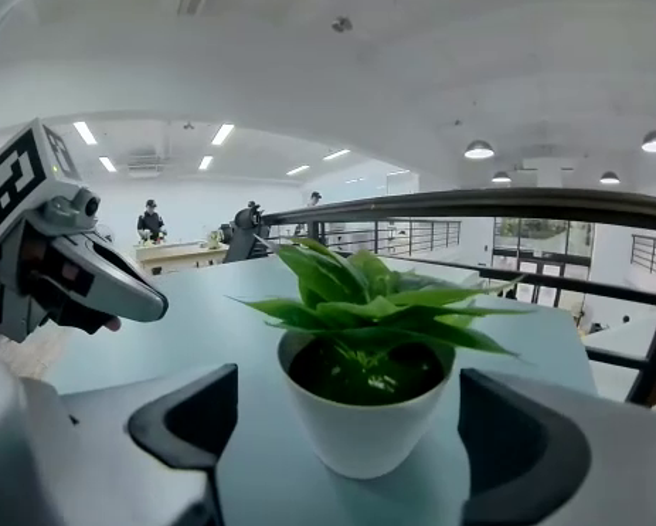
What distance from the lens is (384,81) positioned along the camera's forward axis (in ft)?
10.075

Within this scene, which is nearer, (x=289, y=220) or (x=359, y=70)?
(x=289, y=220)

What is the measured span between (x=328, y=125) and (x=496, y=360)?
3.408 m

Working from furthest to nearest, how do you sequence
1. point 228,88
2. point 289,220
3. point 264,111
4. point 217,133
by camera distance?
point 217,133 > point 264,111 > point 228,88 > point 289,220

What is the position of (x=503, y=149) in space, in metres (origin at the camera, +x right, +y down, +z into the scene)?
(4.703, -3.131, 4.318)

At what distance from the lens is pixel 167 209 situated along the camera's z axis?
5817mm

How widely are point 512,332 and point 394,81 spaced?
4.438m

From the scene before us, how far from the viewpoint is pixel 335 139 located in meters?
2.990

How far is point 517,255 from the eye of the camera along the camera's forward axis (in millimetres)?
5587

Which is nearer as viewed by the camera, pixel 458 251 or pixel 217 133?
pixel 217 133

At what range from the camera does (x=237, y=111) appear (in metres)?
2.064

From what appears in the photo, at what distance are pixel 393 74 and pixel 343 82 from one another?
99.1 centimetres

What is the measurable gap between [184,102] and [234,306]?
2.492m

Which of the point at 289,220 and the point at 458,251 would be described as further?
the point at 458,251

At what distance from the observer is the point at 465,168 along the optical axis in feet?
18.454

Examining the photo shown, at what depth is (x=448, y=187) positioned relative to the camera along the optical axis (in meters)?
5.967

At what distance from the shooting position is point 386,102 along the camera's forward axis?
10.908 feet

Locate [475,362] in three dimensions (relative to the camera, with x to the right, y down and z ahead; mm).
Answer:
(191, 130, 227)

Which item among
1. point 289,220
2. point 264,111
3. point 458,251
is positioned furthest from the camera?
point 458,251

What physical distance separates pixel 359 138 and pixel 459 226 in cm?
548.9

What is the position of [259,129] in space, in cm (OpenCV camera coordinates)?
(-85.5, -164.0, 235.2)

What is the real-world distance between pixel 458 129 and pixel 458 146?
88.9 centimetres

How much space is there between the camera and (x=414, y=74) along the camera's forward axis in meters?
2.765
